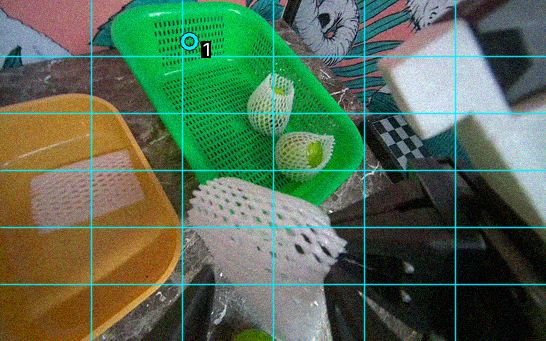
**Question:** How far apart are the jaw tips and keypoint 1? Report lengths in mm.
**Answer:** 400 millimetres

